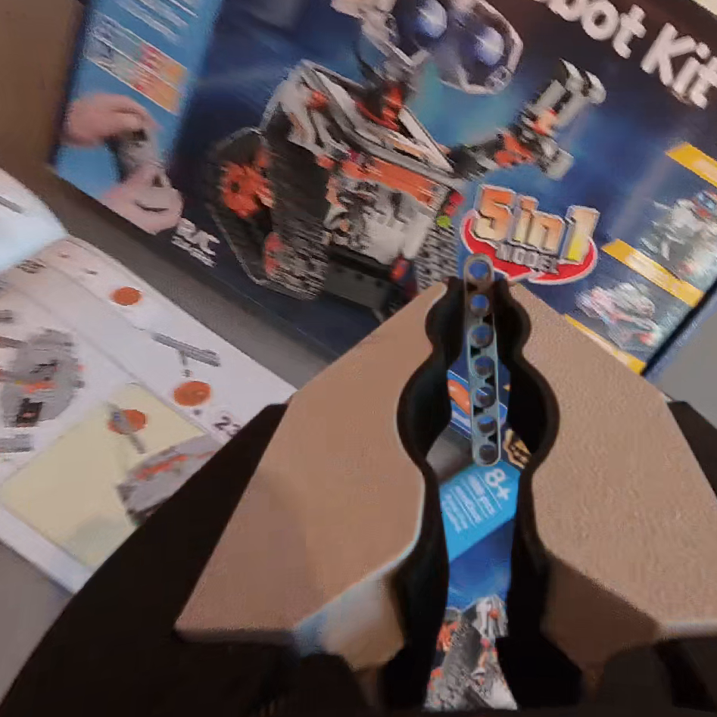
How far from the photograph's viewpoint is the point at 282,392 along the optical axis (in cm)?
34.1

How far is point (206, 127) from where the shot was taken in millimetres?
311

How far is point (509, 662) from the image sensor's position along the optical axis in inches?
11.13

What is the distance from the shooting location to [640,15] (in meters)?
0.211

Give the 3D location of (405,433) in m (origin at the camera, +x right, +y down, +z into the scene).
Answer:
(0.008, 0.011, 0.091)

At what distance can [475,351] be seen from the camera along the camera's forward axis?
14.0 cm

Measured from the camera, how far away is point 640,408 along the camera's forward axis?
0.086 meters

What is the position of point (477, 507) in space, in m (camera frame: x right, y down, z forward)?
(0.067, 0.079, 0.319)

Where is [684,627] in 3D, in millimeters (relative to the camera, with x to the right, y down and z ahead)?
(35, 28, 59)

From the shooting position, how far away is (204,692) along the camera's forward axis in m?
0.064

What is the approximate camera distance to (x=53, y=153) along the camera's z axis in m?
0.357

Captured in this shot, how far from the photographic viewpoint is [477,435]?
0.155 metres
